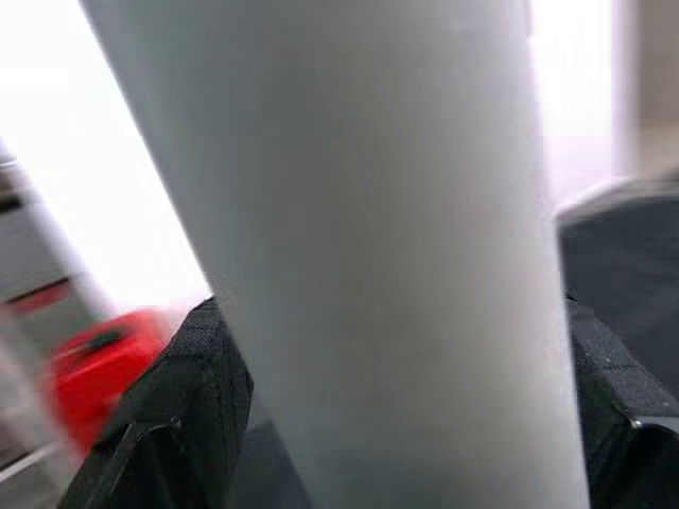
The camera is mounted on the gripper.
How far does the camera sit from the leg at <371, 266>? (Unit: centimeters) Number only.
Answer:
4.5
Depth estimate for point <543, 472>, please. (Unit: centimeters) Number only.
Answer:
5.7
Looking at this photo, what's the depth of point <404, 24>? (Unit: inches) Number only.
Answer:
1.5
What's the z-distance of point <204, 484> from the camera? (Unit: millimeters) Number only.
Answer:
65
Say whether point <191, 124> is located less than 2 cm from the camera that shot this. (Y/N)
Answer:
N
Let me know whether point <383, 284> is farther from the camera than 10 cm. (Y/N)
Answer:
N
